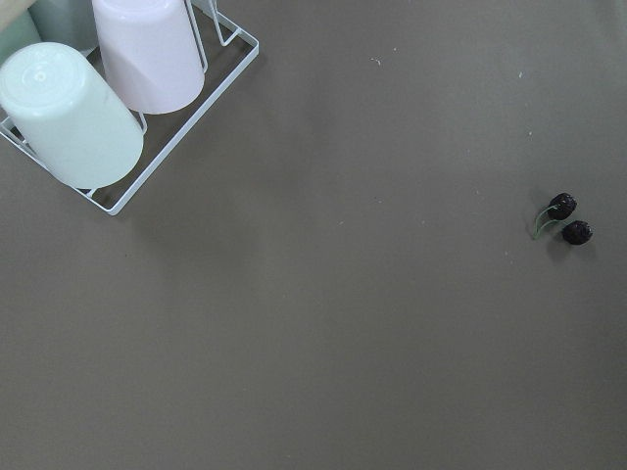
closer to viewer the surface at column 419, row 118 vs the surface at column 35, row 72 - The surface at column 35, row 72.
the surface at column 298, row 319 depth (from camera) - 422 mm.
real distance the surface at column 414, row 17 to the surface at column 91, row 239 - 413 mm.
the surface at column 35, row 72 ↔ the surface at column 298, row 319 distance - 276 mm.
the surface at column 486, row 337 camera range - 441 mm.
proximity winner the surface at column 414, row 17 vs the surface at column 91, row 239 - The surface at column 91, row 239.
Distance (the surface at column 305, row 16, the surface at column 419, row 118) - 167 mm.
